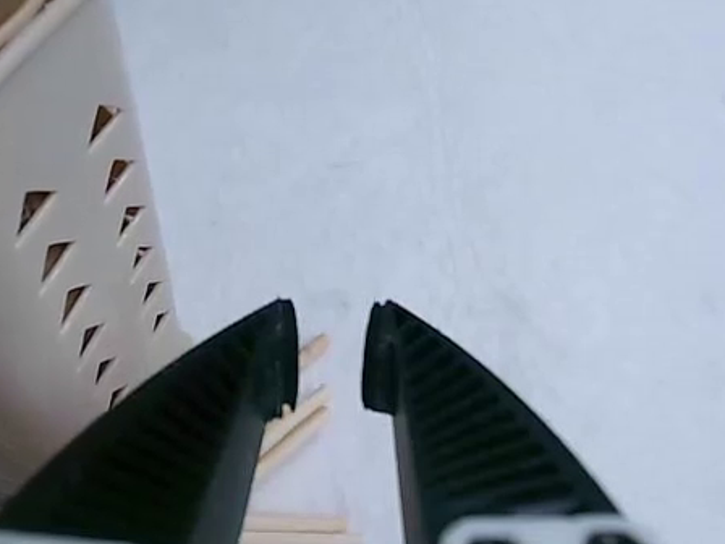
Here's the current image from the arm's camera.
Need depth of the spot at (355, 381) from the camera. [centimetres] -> 26.3 cm
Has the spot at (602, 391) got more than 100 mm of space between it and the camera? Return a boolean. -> true
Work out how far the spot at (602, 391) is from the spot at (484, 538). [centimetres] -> 19.6 cm
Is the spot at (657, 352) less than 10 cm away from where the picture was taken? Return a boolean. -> false
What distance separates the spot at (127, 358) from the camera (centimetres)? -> 20.0 cm
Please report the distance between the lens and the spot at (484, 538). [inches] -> 3.2 in
